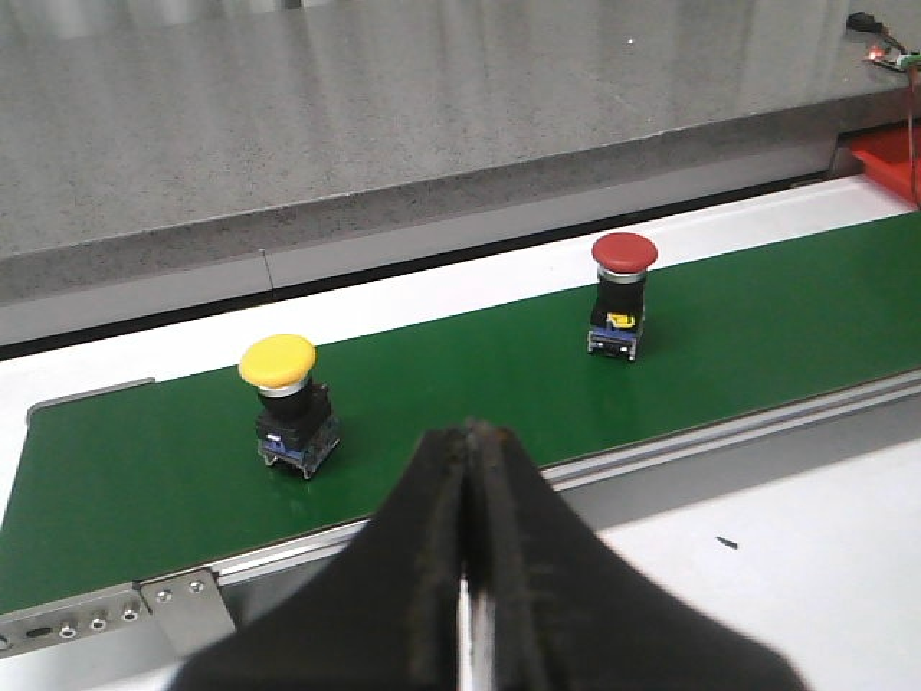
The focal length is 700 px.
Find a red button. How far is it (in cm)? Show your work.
Pixel: (625, 252)
Endpoints: (593, 252), (656, 252)
Apparent size = 656 − 593 = 63 px
Actual size ≈ 3.6 cm
Distance = focal length × actual size / apparent size = 700 × 3.6 / 63 = 40.0 cm
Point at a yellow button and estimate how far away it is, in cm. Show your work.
Pixel: (279, 360)
Endpoints: (239, 369), (313, 354)
Apparent size = √((313 − 239)² + (369 − 354)²) = 76 px
Actual size ≈ 3.7 cm
Distance = focal length × actual size / apparent size = 700 × 3.7 / 76 = 34.1 cm
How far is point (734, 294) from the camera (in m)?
0.496
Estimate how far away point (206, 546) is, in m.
0.361
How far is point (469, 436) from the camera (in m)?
0.116
